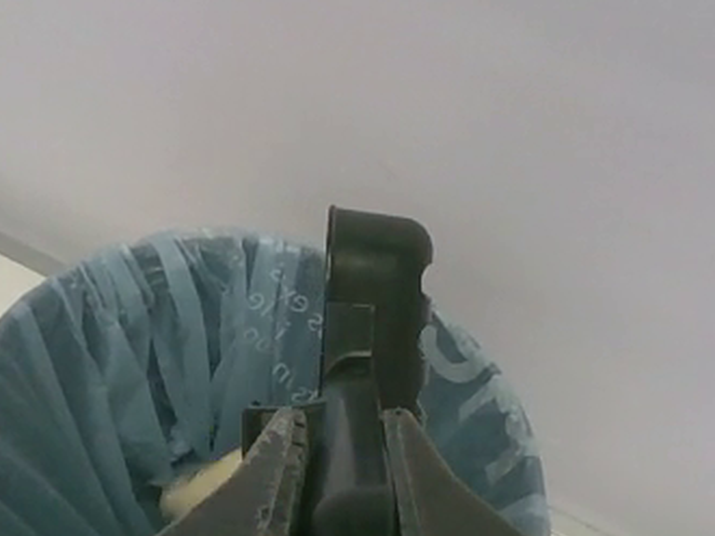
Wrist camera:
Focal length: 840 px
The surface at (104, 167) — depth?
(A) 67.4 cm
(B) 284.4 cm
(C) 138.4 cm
A
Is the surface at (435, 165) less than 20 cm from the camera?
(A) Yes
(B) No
B
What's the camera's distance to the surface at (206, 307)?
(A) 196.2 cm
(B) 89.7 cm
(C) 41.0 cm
C
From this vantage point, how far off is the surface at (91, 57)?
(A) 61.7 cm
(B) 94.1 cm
A
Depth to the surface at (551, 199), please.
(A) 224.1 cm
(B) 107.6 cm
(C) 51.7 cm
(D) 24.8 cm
C
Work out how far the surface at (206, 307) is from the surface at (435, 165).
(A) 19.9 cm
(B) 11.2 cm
A
